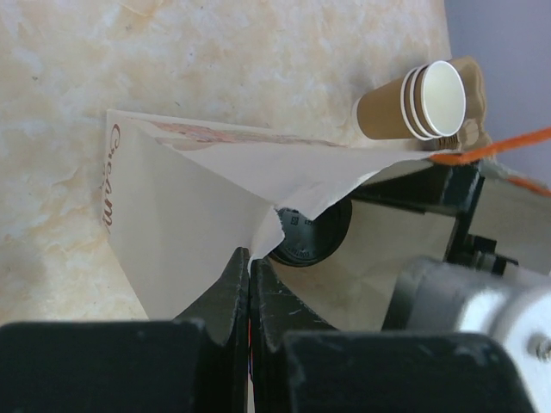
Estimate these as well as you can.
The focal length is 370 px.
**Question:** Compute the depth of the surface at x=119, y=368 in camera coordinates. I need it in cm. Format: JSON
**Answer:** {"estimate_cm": 3.0}

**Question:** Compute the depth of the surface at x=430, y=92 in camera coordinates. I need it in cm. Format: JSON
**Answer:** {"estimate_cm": 43.5}

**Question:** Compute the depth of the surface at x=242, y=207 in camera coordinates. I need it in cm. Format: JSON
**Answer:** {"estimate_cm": 14.6}

